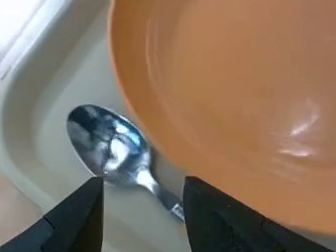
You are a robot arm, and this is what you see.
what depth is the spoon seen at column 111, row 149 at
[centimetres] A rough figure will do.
Roughly 20 cm.
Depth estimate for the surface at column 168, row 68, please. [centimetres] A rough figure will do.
Roughly 22 cm.
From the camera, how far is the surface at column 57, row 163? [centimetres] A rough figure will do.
Roughly 22 cm.
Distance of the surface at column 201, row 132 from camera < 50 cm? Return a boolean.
True
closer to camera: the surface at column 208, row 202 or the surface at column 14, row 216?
The surface at column 208, row 202.
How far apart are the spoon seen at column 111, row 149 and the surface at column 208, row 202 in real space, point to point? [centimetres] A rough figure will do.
Roughly 13 cm.
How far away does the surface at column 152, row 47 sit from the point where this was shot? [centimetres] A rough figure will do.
Roughly 23 cm.
